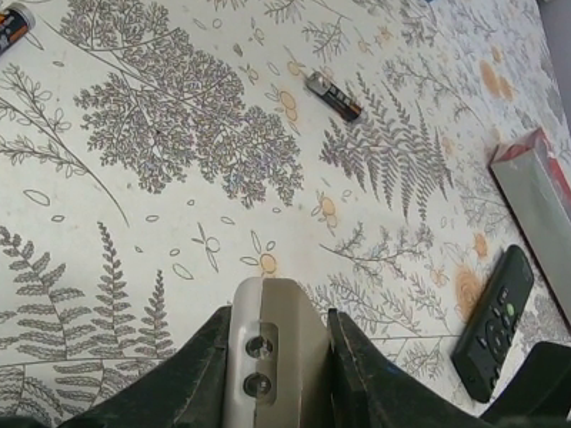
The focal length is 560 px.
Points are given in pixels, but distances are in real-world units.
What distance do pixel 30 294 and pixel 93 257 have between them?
0.084ft

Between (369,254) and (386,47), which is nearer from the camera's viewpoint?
(369,254)

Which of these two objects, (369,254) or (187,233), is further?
(369,254)

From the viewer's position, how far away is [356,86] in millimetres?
359

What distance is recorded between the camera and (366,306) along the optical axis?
295mm

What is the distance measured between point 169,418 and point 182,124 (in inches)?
7.03

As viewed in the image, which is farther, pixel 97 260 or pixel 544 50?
pixel 544 50

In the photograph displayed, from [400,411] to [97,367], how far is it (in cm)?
12.8

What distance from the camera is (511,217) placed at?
489 mm

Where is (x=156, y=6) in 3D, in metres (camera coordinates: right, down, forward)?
(-0.056, -0.090, 0.251)

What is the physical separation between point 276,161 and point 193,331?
0.102m

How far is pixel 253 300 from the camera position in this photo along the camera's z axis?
0.115m

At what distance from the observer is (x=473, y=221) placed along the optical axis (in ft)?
1.403

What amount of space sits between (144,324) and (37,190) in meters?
0.058

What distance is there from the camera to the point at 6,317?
16.4 cm

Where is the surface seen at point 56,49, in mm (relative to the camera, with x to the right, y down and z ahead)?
(-83, -59, 207)

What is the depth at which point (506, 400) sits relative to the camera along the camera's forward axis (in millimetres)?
205

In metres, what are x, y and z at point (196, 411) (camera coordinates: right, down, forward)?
(-0.013, 0.030, 0.082)

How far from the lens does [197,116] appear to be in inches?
9.79

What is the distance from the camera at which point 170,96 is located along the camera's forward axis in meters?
0.241

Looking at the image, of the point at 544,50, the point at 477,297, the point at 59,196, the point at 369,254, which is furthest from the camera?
the point at 544,50

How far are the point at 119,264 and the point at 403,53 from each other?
30.4 centimetres

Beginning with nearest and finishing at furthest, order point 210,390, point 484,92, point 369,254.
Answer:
point 210,390 < point 369,254 < point 484,92
